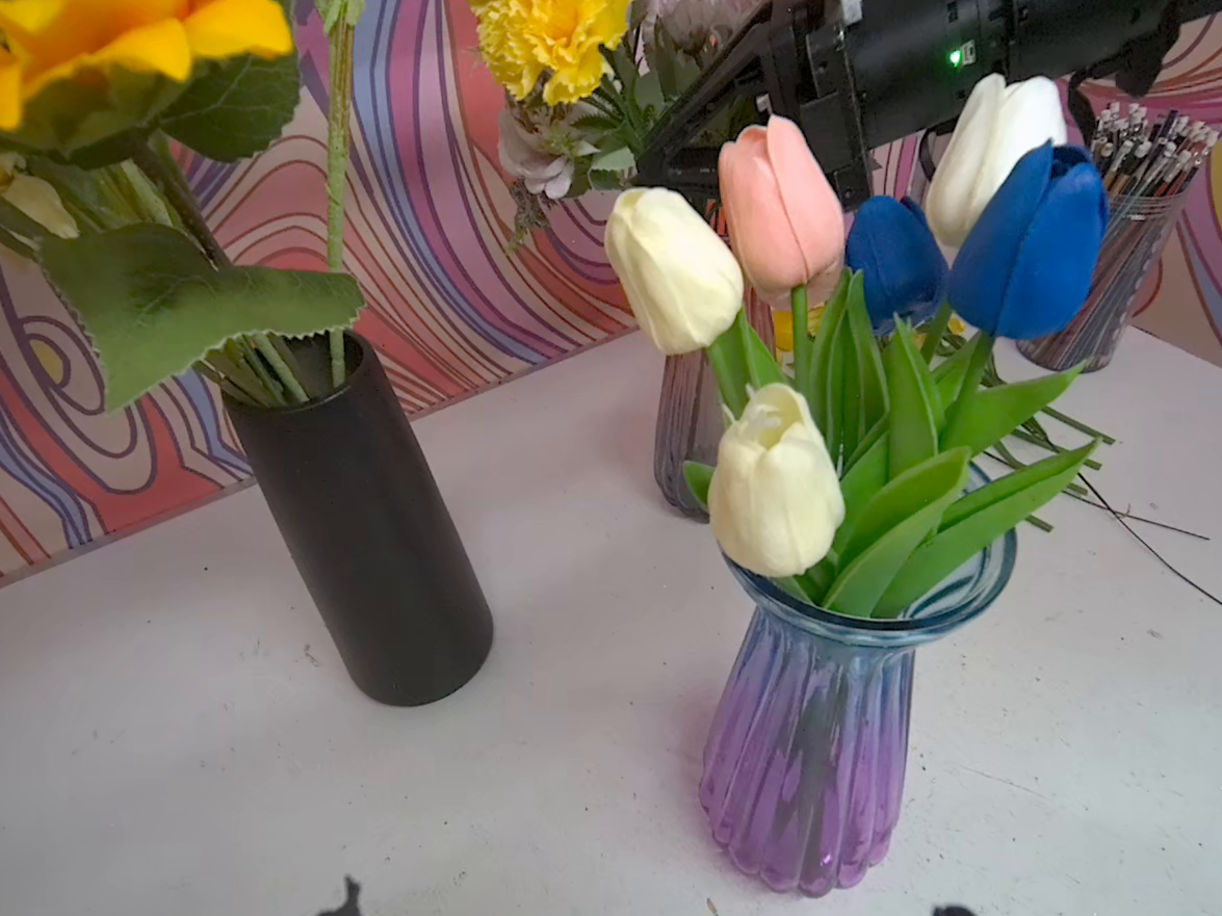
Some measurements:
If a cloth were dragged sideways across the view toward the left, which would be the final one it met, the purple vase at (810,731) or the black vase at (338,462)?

the black vase

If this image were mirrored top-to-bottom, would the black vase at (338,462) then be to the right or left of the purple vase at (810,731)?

left

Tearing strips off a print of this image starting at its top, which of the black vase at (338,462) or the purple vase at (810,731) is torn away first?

the black vase

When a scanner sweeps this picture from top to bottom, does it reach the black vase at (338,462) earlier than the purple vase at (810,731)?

yes

